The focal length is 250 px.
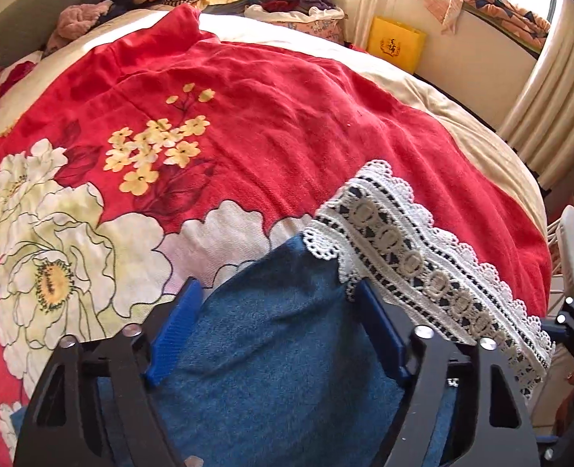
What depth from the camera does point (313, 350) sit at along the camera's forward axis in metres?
0.094

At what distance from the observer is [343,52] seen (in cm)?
27.6

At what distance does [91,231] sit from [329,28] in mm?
1375

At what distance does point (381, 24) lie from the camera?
35.26 inches

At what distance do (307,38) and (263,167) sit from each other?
1.075ft

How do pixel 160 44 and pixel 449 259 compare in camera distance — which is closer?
pixel 449 259

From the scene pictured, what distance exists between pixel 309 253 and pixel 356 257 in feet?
0.077

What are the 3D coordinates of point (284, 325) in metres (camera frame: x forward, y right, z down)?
(0.096, -0.001, 0.038)

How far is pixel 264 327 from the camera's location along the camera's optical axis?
94 mm

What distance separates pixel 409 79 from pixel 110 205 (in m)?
0.357

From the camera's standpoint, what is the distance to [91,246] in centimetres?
12.0

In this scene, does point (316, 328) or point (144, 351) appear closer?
point (144, 351)

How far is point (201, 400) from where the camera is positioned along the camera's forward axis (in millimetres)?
79

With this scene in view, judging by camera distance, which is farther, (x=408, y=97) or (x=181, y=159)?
(x=408, y=97)

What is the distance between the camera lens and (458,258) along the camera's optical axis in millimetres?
106

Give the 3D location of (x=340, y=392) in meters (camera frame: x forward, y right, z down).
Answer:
(0.088, 0.023, 0.068)

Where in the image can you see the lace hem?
(417, 253)

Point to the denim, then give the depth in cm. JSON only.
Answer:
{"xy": [277, 365], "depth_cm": 9.0}

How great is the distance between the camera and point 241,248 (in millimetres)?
121
